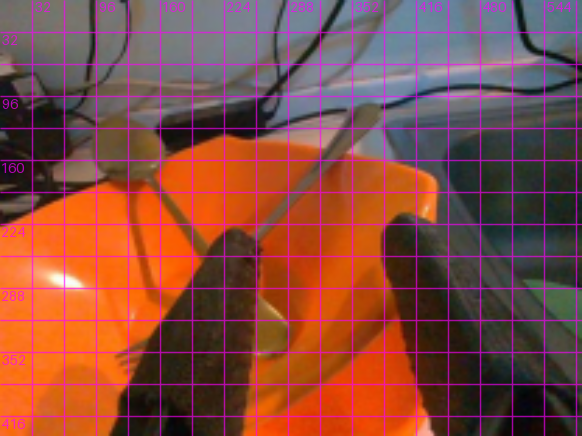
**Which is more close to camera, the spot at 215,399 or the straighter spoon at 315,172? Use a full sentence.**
Between the spot at 215,399 and the straighter spoon at 315,172, the lens is nearest to the spot at 215,399.

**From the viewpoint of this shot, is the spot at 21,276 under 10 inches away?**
yes

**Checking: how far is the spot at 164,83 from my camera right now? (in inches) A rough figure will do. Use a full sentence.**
The spot at 164,83 lies at roughly 19 inches from the camera.

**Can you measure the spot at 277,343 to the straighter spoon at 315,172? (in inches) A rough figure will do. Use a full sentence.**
Measured point to point, the spot at 277,343 and the straighter spoon at 315,172 are 4 inches apart.

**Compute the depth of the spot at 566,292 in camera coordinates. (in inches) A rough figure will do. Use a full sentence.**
The distance from the camera to the spot at 566,292 is 16 inches.

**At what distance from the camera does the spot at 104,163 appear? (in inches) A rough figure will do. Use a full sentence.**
The distance from the camera to the spot at 104,163 is 9 inches.

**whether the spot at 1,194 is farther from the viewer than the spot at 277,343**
yes

